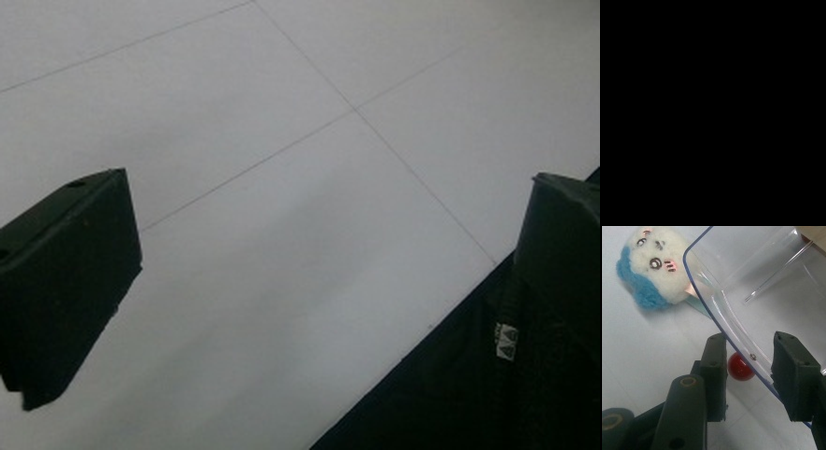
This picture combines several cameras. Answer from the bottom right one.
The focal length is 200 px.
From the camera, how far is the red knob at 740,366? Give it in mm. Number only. 91
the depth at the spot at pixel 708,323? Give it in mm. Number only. 157
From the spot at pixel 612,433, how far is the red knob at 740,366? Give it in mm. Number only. 55
